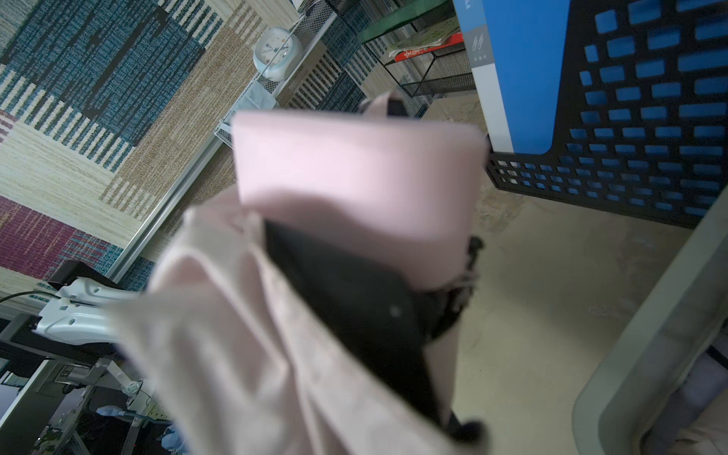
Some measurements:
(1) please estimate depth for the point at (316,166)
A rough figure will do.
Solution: 2 inches
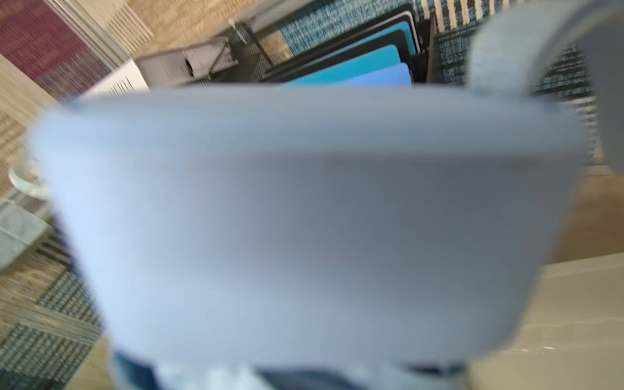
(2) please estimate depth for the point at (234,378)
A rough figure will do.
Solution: 2 inches
